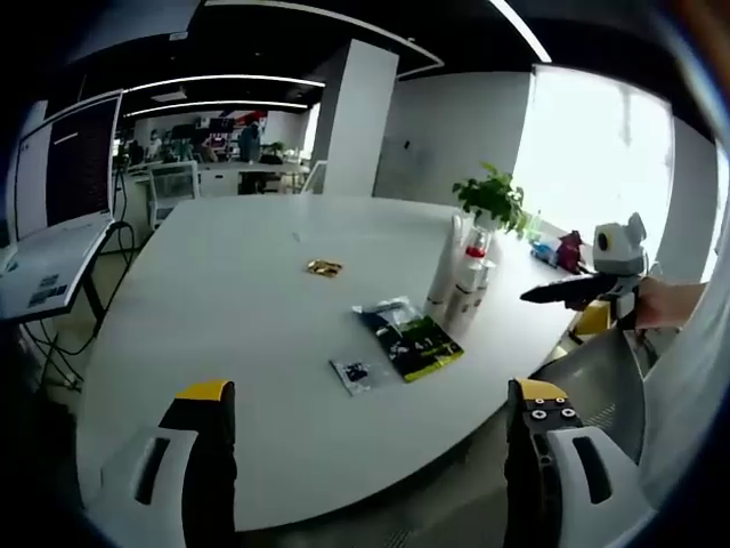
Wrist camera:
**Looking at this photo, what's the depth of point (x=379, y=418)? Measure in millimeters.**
~228 millimeters

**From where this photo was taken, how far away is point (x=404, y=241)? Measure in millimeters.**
~738 millimeters

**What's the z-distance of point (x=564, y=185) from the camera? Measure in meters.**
~1.690 meters

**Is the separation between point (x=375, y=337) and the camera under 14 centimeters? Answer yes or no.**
no

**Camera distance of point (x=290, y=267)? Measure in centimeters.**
~48.3 centimeters

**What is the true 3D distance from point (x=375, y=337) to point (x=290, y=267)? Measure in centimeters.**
~24.6 centimeters

